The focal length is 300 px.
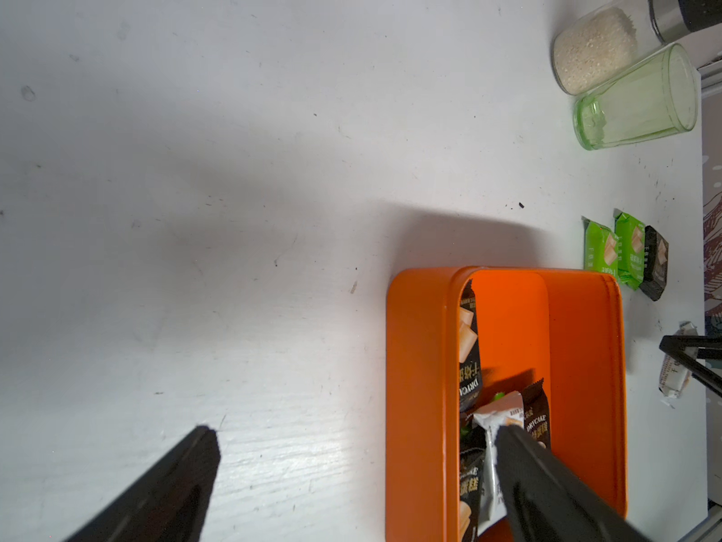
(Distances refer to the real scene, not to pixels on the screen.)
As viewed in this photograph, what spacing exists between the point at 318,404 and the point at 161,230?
12.0cm

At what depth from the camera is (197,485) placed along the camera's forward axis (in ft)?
0.28

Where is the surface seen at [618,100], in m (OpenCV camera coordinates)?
(0.247, -0.153, 0.289)

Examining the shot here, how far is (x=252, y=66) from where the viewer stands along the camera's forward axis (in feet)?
0.54

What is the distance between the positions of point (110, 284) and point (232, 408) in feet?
0.26

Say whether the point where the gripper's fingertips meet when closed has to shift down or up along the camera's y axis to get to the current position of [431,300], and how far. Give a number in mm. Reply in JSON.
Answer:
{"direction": "up", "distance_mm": 34}

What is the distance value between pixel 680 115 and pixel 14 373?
0.47m

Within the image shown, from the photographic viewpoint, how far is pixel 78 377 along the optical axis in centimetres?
12.8

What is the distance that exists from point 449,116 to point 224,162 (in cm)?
17.4

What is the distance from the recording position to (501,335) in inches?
10.15

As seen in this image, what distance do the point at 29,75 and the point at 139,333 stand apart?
0.11 m

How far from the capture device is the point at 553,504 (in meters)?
0.07

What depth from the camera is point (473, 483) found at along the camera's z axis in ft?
0.62

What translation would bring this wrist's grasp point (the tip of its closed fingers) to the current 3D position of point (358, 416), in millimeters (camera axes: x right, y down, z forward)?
(-1, 36, 95)

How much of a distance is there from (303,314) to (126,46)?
0.482 ft

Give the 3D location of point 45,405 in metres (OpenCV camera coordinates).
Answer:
(-0.128, 0.051, 0.123)

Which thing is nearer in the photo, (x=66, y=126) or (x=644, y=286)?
(x=66, y=126)

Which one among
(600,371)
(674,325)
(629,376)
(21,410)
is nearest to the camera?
(21,410)

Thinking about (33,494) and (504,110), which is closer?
(33,494)

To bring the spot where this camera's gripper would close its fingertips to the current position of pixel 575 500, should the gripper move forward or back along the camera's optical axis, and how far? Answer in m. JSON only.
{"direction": "back", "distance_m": 0.030}

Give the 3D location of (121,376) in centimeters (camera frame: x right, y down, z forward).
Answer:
(-10.6, 4.4, 13.5)

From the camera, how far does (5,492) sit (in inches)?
4.60

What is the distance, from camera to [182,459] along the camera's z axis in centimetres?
7.8

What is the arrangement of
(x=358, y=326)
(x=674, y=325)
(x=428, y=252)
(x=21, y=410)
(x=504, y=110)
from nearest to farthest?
1. (x=21, y=410)
2. (x=358, y=326)
3. (x=428, y=252)
4. (x=504, y=110)
5. (x=674, y=325)

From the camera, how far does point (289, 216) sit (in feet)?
0.57

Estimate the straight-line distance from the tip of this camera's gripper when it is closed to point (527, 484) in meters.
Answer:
0.05

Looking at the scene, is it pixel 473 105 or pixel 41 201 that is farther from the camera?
pixel 473 105
